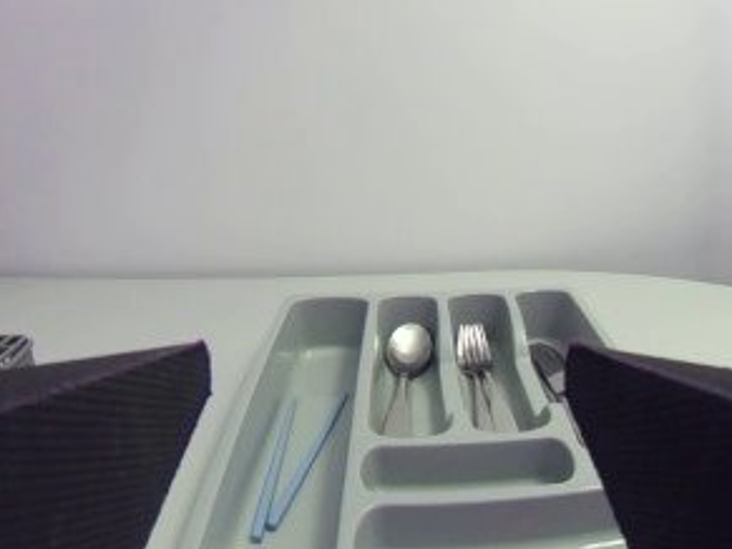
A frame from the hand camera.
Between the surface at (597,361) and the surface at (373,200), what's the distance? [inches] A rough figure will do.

Around 28 inches, point to point.

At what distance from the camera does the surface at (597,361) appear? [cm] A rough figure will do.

Roughly 9 centimeters.

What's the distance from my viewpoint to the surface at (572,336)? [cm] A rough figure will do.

Close to 51 centimeters.

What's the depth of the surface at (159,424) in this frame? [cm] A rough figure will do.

8 centimeters or so.

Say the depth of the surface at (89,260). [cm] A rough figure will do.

The surface at (89,260) sits about 84 centimeters away.

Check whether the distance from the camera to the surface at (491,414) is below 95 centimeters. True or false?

true

